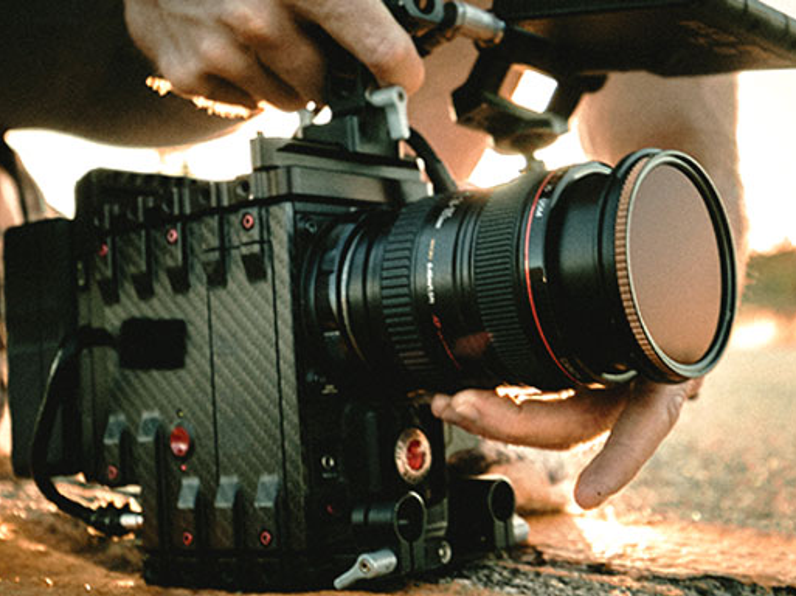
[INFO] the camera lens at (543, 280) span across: 8.0 centimeters
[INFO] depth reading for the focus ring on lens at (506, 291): 52.9 centimeters
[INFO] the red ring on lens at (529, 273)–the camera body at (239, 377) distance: 13.5 centimeters
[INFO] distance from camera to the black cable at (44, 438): 61.5 centimeters
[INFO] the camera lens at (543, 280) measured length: 15.8 centimeters
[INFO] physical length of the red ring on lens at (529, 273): 7.2 centimeters
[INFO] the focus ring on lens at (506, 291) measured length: 6.9 centimeters
